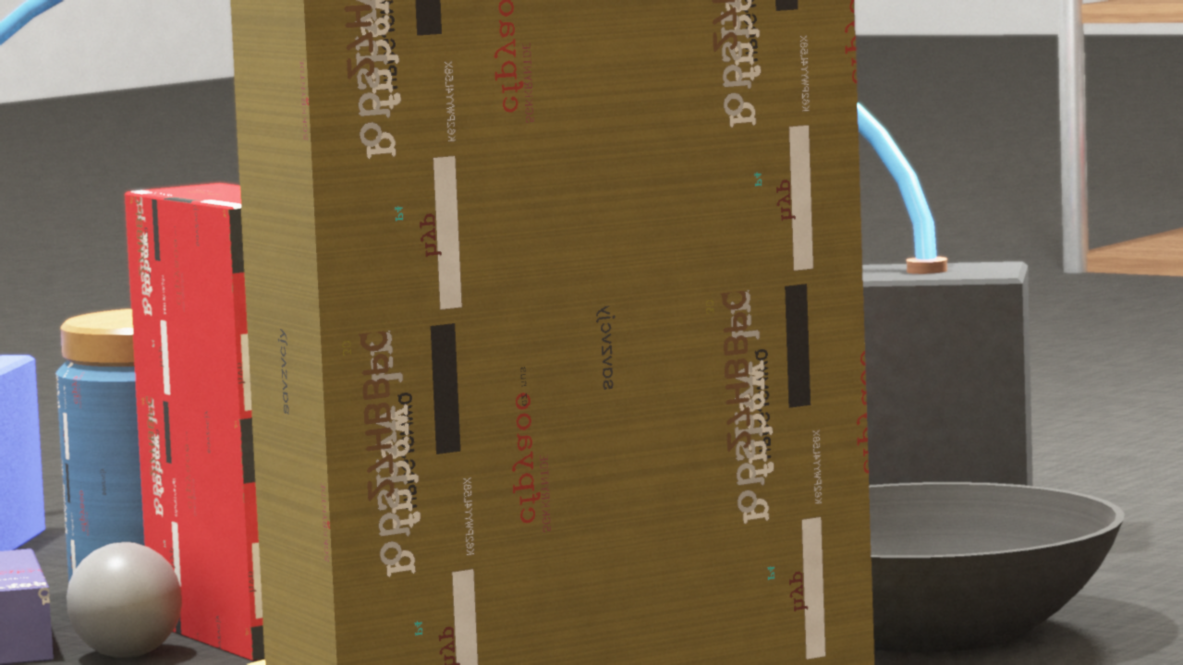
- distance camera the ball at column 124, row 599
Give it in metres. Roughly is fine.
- Depth: 1.3 m.
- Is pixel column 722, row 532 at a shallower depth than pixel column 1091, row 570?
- yes
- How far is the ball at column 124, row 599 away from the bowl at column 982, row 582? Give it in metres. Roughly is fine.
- 0.3 m or so.
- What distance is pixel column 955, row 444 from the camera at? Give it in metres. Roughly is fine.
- I'd estimate 1.5 m.
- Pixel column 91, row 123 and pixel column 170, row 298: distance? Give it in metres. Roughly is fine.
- roughly 2.8 m
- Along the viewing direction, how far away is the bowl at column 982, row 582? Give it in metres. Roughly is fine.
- Close to 1.3 m.
